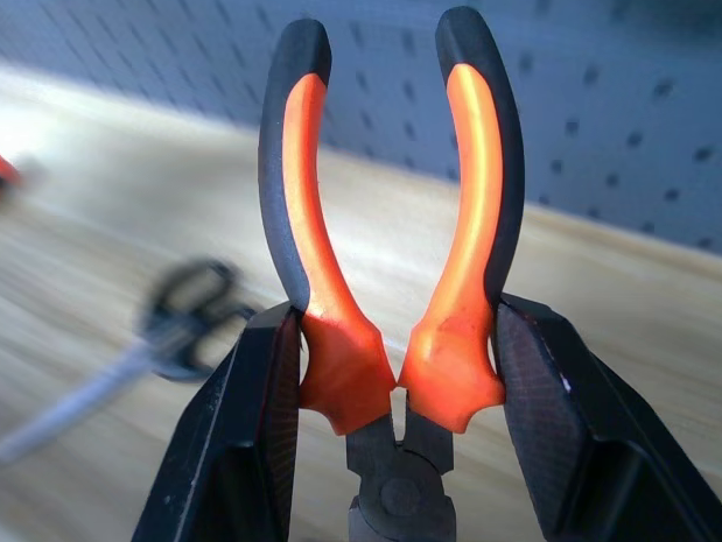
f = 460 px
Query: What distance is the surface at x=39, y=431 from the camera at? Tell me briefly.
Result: About 207 millimeters from the camera.
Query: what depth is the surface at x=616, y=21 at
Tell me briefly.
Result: Around 155 millimeters.
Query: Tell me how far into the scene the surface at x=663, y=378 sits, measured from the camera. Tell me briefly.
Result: Approximately 198 millimeters.
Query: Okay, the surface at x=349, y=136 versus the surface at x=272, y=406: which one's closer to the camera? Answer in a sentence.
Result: The closer one is the surface at x=272, y=406.
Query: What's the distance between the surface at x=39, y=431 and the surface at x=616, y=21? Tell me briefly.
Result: Approximately 289 millimeters.
